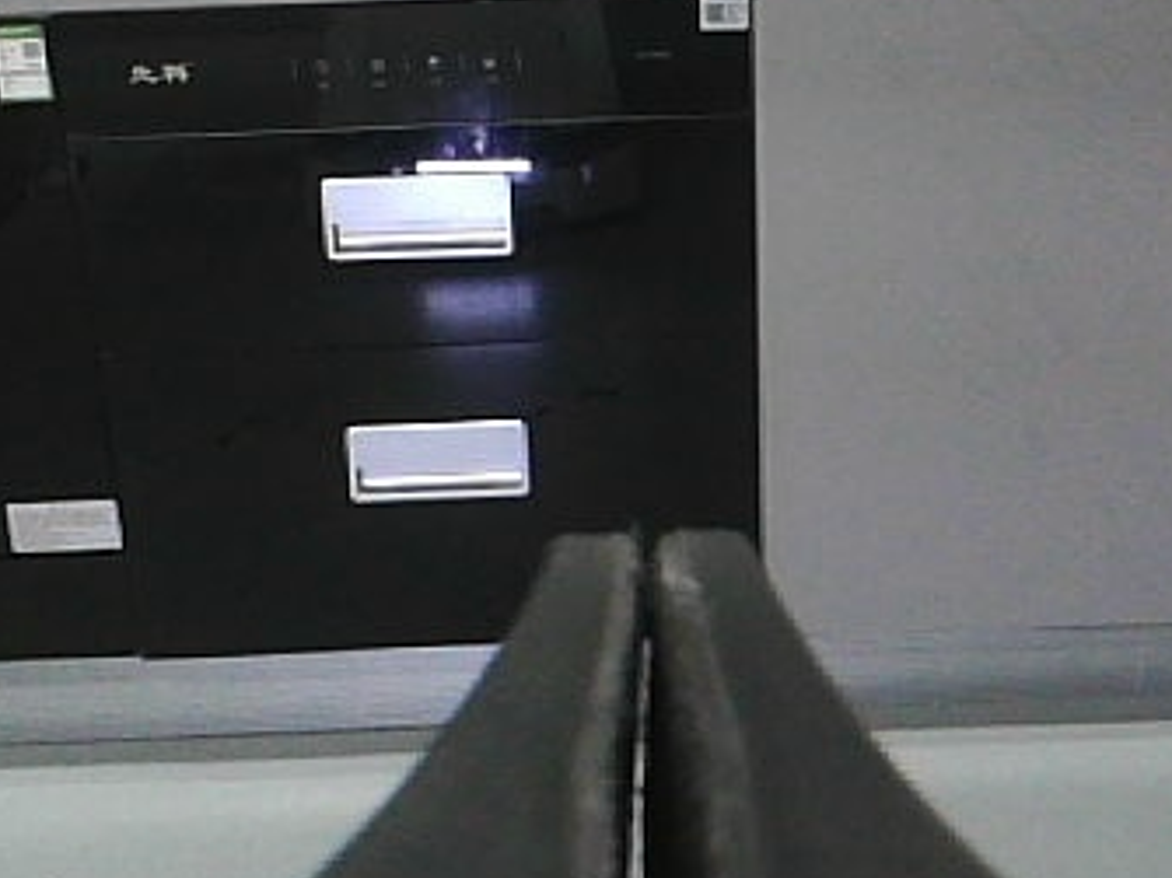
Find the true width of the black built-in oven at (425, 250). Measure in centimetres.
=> About 57.8 cm.
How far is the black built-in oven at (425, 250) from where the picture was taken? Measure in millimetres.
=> About 1540 mm.
